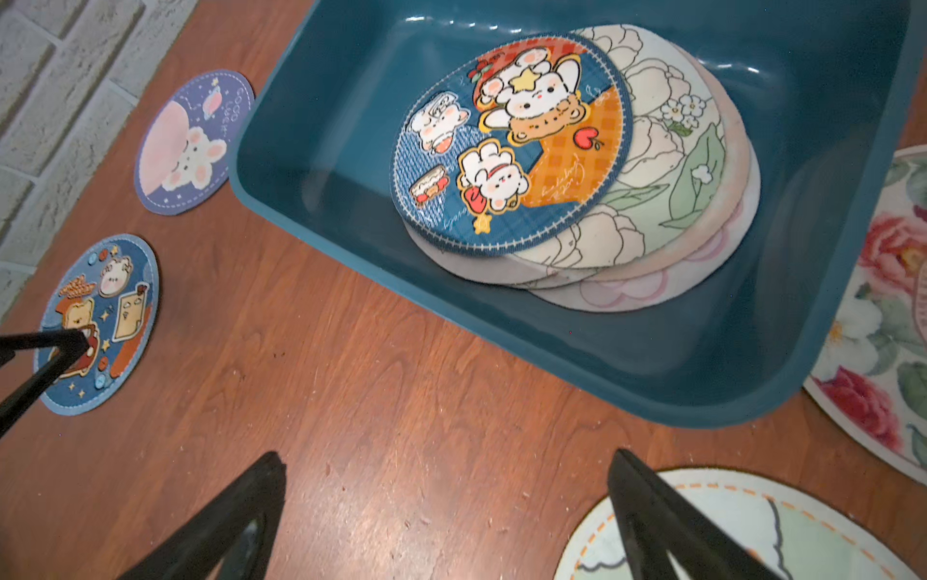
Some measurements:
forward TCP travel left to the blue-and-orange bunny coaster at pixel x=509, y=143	191 millimetres
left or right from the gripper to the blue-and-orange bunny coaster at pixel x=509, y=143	right
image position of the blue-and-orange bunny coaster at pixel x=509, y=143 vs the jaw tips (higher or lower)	higher
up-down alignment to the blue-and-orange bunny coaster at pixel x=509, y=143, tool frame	69 millimetres up
